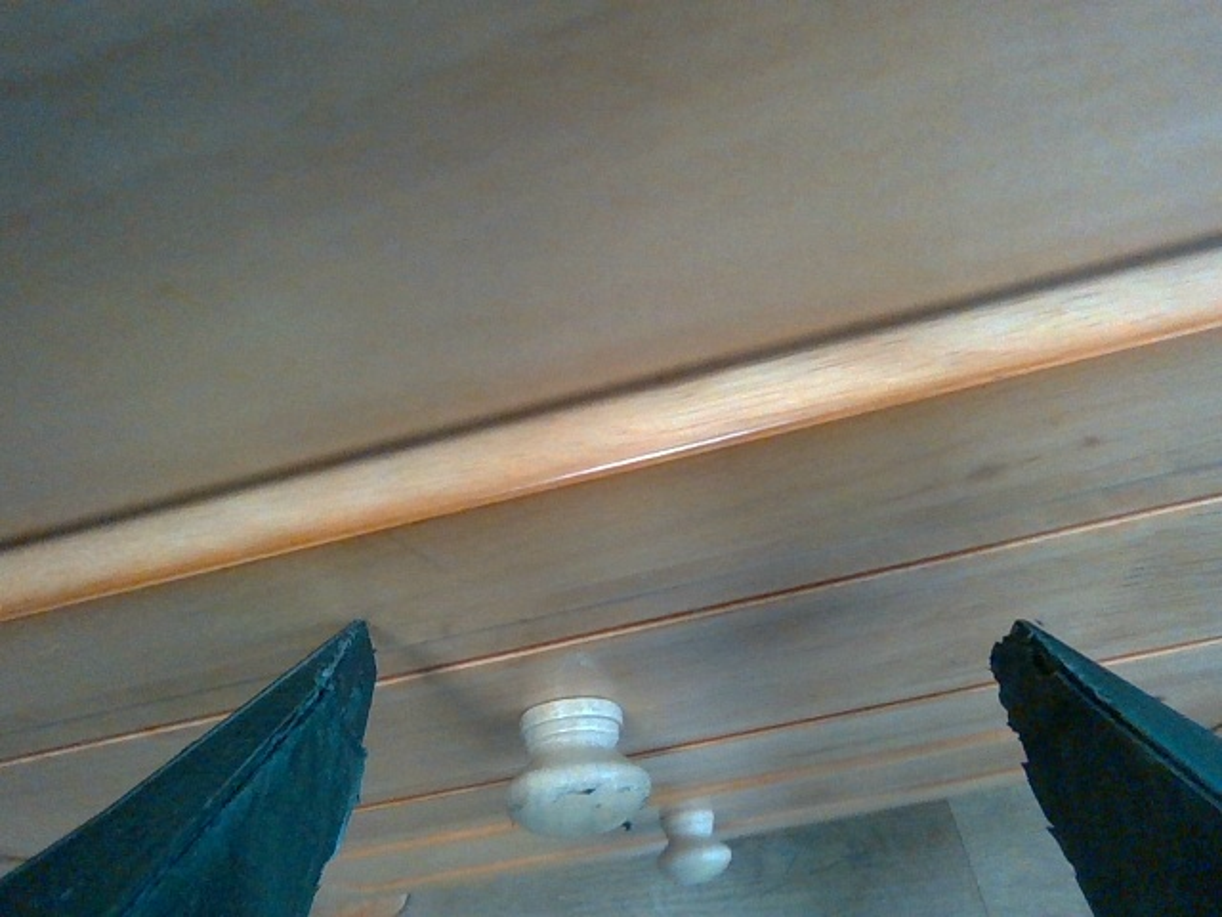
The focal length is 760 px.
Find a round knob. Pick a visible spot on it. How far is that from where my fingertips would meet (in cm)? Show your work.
Where the fingertips would meet: pixel (672, 638), depth ≈ 10.0 cm
Round knob: pixel (579, 791), depth ≈ 12.2 cm
Ahead = object depth − fingertip depth = 12.2 − 10.0 = 2.2 cm
Right of the fingertips ≈ -1.3 cm
Down from the fingertips ≈ 3.0 cm
Straight-line distance = √(ahead² + right² + down²) = √(2.2² + (-1.3)² + 3.0²) = 3.9 cm
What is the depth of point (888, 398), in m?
0.074
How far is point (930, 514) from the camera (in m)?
0.093
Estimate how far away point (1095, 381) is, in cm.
7.6
